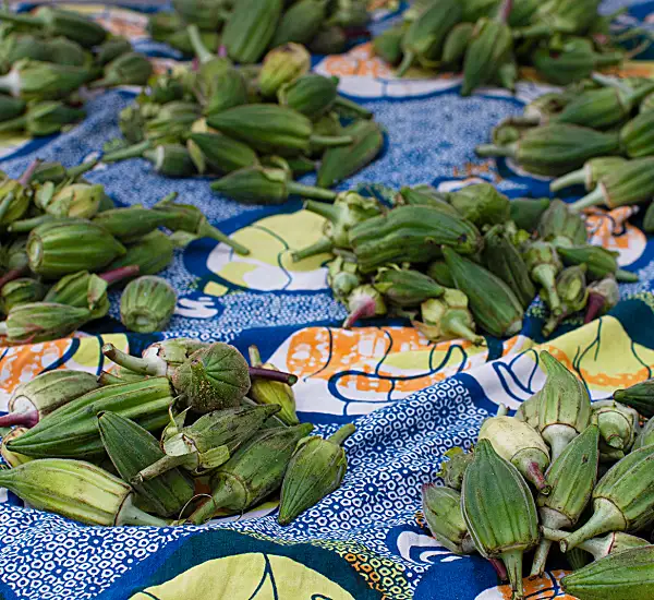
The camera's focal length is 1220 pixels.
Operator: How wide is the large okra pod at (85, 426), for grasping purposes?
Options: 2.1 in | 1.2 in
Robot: 1.2 in
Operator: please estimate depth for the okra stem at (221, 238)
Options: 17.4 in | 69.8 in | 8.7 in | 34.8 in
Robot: 34.8 in
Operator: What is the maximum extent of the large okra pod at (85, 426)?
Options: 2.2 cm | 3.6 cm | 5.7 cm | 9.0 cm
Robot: 9.0 cm
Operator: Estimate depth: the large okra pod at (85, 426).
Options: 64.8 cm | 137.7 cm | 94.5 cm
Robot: 64.8 cm
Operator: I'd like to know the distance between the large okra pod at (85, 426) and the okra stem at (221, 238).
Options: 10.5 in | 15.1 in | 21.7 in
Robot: 10.5 in
